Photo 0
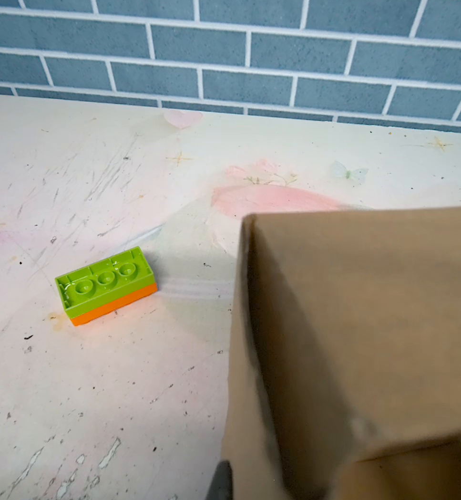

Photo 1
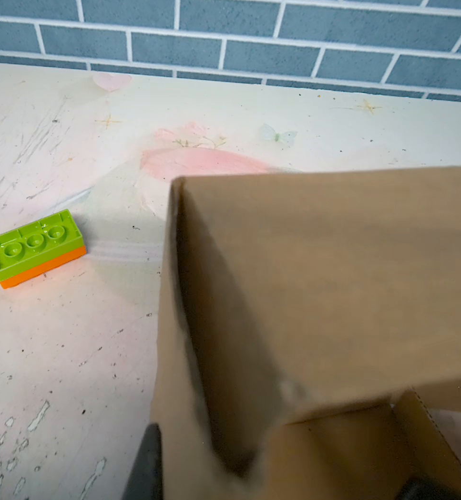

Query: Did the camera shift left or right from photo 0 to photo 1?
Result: right
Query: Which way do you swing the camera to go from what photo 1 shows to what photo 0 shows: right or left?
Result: left
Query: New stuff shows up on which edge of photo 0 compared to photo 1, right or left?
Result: left
